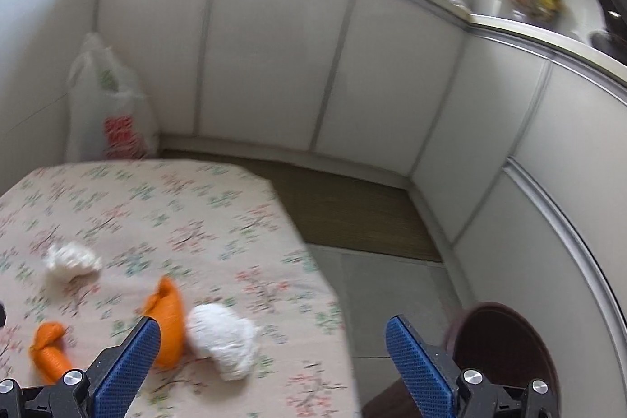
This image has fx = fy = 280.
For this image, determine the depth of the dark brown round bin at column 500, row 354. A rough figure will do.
It's about 30 cm away.
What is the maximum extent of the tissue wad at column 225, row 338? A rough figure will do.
Somewhere around 7 cm.
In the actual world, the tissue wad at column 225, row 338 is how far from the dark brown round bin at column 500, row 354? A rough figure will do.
Around 41 cm.
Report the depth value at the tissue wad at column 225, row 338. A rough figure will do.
Looks like 21 cm.
